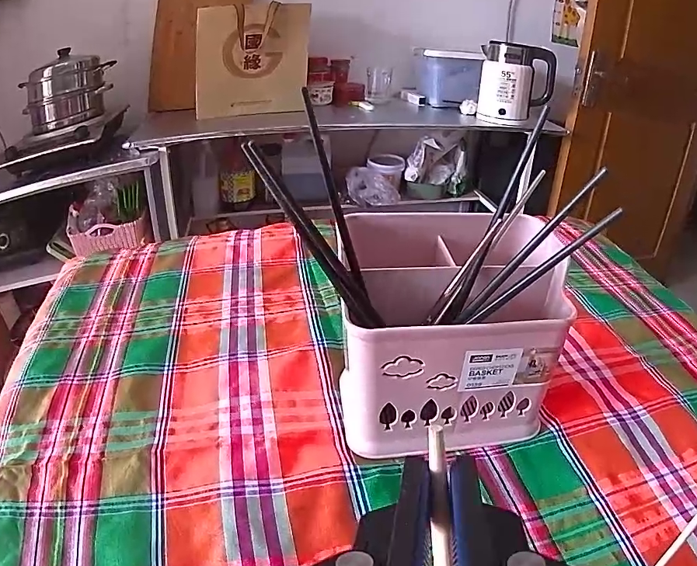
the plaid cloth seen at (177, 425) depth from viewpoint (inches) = 13.5
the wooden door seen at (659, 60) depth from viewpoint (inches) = 48.1
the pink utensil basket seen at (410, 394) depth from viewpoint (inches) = 11.7
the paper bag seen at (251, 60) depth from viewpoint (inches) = 47.1
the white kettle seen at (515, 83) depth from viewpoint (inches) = 46.1
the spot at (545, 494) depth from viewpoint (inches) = 11.1
